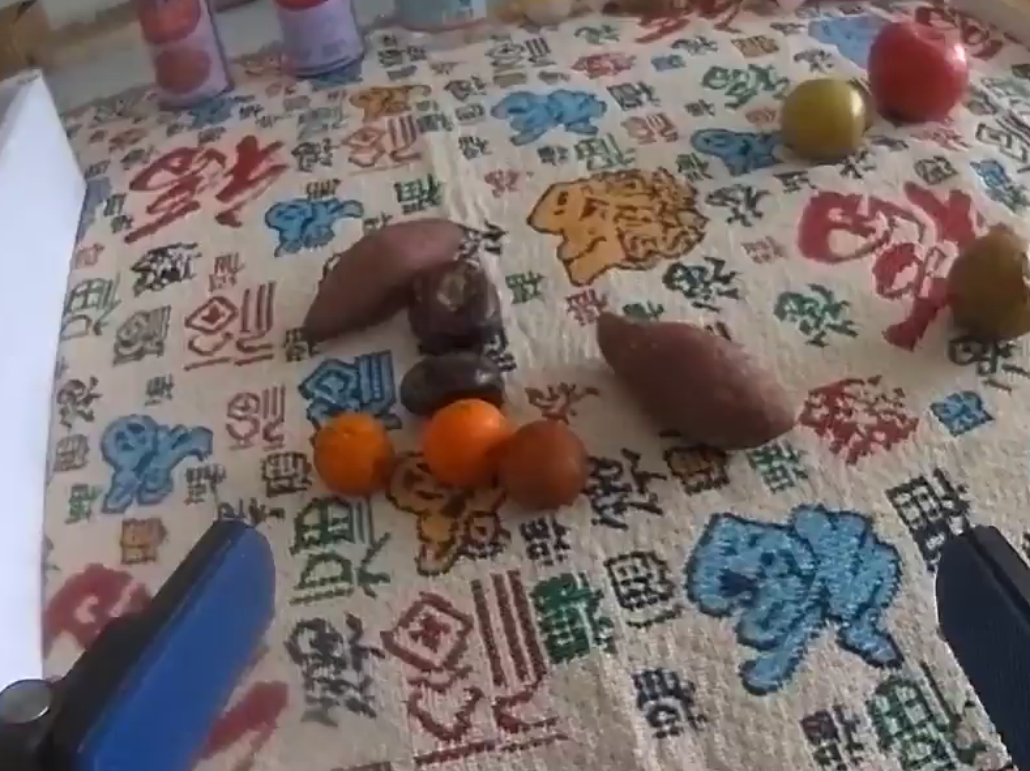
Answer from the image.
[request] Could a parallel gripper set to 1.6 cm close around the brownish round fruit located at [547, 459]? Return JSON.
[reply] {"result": false}
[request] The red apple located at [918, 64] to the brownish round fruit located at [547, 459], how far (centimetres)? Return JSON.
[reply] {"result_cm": 35.5}
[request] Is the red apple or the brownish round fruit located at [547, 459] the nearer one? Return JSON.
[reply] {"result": "brownish round fruit"}
